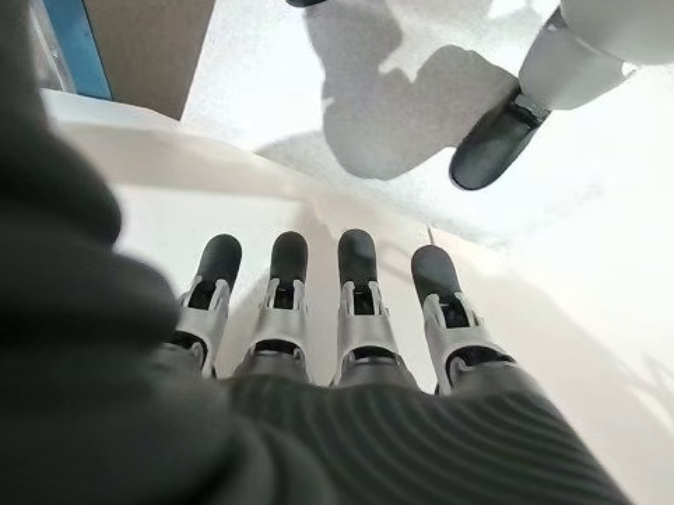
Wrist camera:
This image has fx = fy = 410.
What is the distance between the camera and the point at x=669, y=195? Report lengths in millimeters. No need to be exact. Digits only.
547
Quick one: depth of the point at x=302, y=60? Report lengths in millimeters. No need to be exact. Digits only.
571
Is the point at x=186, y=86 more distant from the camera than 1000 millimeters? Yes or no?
no
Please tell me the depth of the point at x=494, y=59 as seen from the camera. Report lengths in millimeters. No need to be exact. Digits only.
543
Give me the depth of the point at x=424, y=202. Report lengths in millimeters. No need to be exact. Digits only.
587
